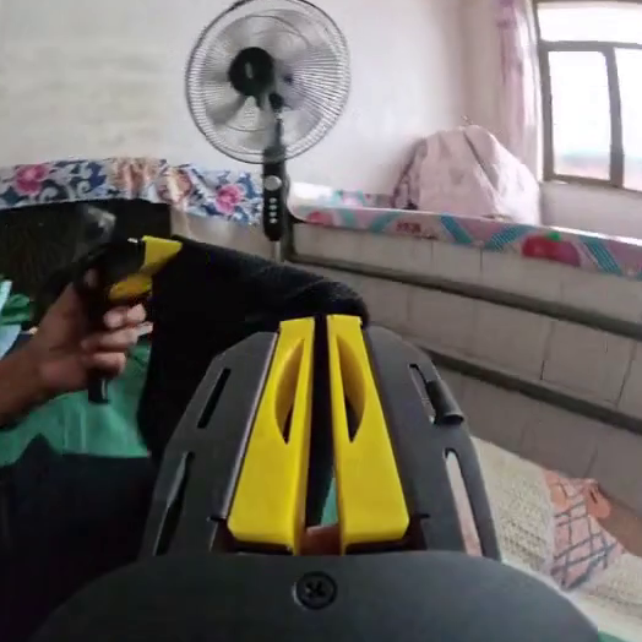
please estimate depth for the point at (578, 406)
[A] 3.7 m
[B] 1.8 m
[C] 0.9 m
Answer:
[C] 0.9 m
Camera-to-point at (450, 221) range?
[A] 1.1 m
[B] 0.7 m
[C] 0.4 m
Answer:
[A] 1.1 m
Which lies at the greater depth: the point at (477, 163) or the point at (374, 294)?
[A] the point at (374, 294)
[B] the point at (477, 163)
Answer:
[B] the point at (477, 163)
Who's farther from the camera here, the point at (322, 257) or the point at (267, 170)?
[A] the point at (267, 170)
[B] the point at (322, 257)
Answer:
[B] the point at (322, 257)
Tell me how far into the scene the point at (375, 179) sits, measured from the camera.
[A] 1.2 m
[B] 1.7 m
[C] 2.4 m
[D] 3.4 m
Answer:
[C] 2.4 m
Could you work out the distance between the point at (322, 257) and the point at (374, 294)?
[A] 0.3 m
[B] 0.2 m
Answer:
[A] 0.3 m
